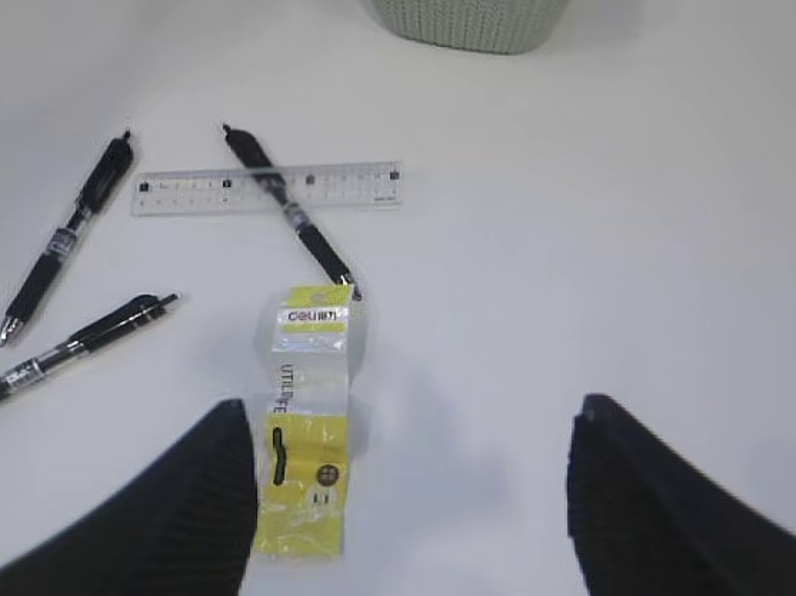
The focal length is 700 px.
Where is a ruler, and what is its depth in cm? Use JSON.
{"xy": [166, 193], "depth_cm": 42.0}
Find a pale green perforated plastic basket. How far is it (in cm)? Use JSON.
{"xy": [480, 3], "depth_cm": 43.3}
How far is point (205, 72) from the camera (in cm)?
46.7
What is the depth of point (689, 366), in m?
0.38
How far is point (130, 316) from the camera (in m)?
0.38
